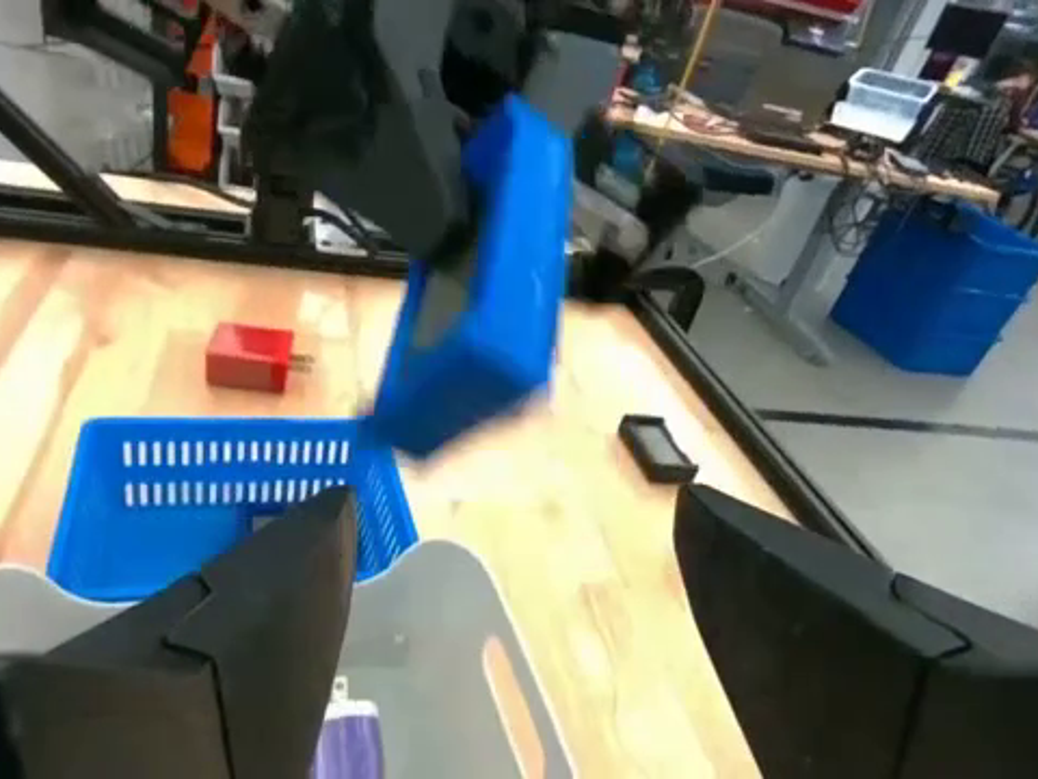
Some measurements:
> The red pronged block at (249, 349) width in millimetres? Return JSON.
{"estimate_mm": 53}
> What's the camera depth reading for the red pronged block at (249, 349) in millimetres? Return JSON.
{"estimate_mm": 471}
